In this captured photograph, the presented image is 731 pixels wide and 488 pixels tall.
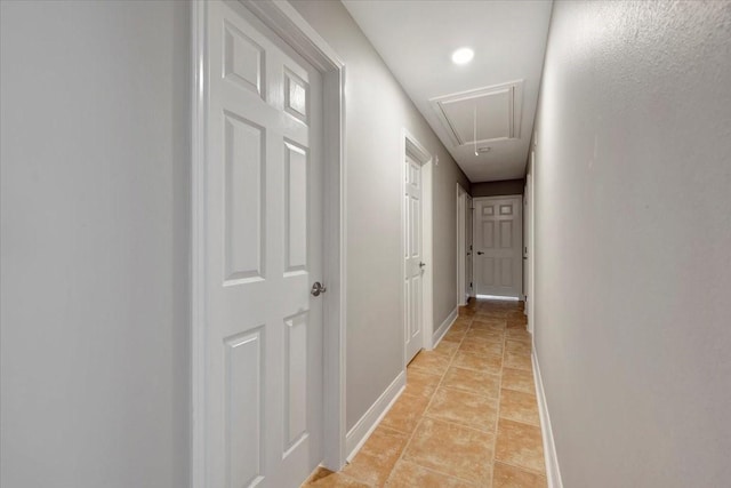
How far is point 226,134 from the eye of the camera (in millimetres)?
1096

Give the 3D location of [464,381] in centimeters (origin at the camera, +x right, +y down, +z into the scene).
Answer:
(82, 114, 264)

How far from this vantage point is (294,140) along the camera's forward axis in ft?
4.69

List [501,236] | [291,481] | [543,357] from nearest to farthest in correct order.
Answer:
[291,481], [543,357], [501,236]

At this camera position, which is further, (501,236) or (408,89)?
(501,236)

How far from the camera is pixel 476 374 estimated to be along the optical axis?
2777mm

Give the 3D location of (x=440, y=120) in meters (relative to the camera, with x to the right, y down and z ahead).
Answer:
(0.77, -1.27, 3.27)

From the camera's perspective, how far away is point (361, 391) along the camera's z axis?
74.8 inches

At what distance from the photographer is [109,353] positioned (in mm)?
753

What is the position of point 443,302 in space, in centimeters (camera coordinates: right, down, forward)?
(97, 72, 394)

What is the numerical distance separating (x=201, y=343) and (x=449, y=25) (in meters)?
2.11

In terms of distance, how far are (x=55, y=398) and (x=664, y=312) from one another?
3.73 ft

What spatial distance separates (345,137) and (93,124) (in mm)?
1117

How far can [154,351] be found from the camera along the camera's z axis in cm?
85

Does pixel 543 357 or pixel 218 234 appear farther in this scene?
pixel 543 357

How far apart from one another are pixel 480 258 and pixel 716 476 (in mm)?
6605

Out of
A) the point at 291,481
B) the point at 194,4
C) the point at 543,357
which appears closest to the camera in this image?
the point at 194,4

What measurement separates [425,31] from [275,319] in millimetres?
1888

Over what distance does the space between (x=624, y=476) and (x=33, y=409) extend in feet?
3.91

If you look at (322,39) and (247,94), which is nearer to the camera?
(247,94)

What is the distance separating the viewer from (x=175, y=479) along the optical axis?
90 centimetres

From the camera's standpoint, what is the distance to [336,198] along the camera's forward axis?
1624 millimetres

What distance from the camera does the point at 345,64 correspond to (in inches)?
68.1
